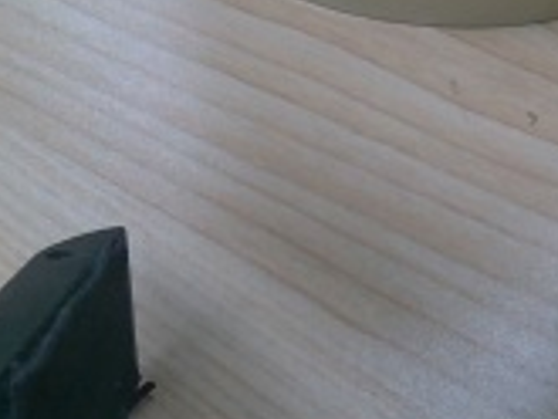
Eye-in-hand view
distance camera to the point at column 116, row 417	9cm
distance camera to the point at column 515, row 113	13cm
distance camera to the point at column 255, row 326	11cm
distance camera to the point at column 536, row 217	12cm
distance camera to the point at column 336, row 386	10cm
distance camera to the point at column 333, row 204	12cm
the point at column 275, row 190 observed depth	12cm
